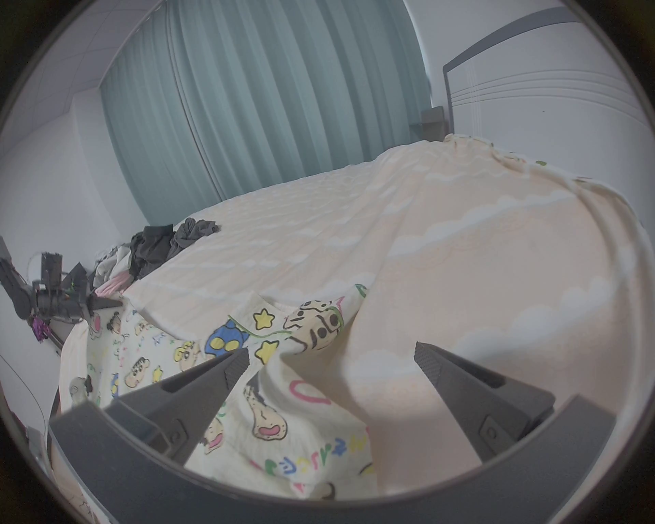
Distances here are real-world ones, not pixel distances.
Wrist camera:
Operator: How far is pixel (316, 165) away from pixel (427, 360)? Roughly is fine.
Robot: approximately 131 cm
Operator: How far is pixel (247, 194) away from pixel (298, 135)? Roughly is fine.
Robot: approximately 53 cm
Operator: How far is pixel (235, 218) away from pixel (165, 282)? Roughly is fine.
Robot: approximately 35 cm
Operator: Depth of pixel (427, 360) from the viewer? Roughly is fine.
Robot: approximately 7 cm
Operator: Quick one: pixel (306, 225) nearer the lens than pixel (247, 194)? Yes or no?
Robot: yes
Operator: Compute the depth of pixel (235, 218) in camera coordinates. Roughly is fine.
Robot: approximately 62 cm
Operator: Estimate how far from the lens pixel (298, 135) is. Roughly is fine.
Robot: approximately 103 cm
